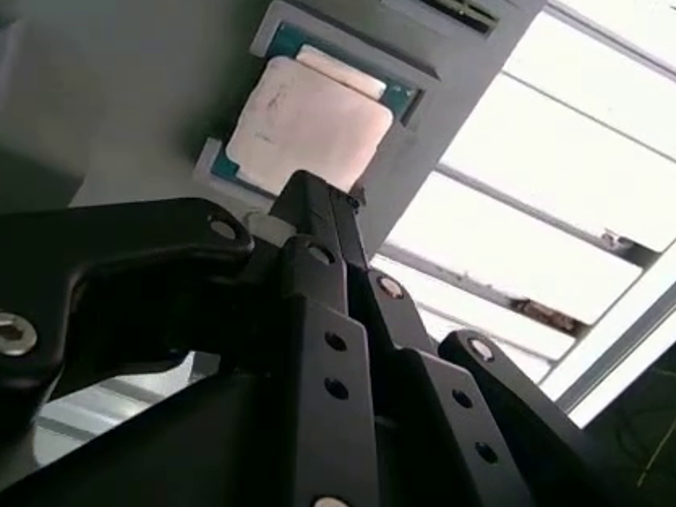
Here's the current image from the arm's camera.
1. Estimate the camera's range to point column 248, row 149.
About 20.2 centimeters
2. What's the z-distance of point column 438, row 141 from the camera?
About 21.9 centimeters
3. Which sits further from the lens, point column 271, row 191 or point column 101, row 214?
Point column 271, row 191
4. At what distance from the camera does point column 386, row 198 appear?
About 23.0 centimeters
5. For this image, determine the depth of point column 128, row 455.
About 6.9 centimeters
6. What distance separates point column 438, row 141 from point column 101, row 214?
About 14.2 centimeters
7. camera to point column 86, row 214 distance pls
About 9.8 centimeters
